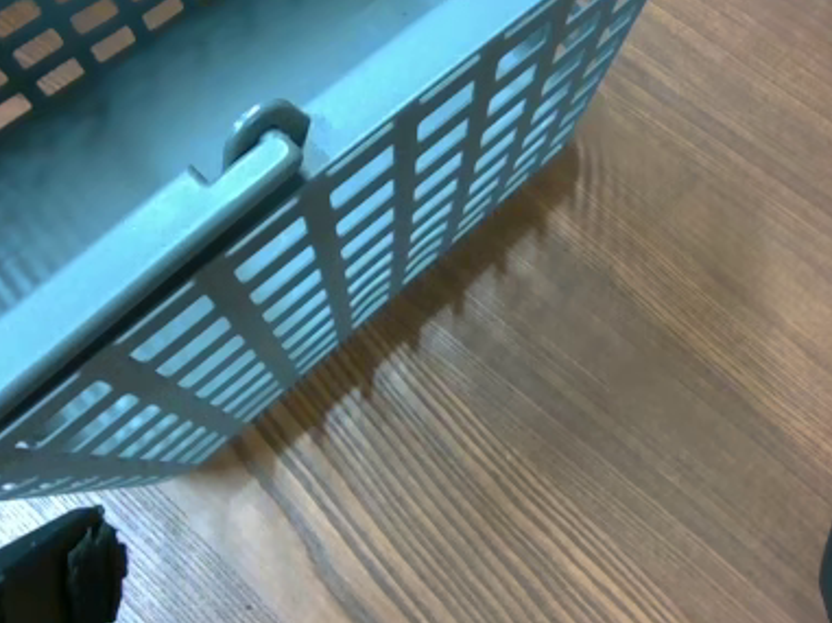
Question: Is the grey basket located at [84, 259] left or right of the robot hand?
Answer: left

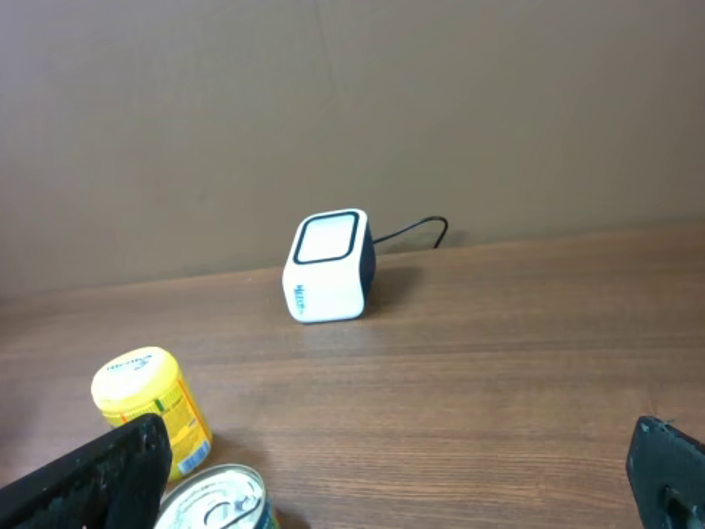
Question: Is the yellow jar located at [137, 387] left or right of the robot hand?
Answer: left

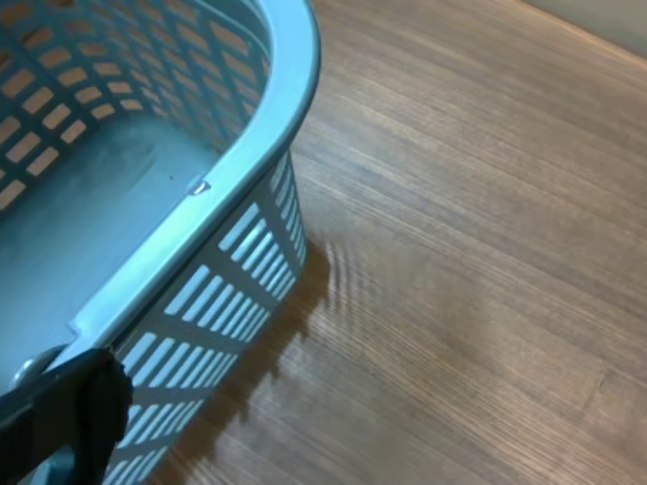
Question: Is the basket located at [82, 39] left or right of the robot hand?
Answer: left

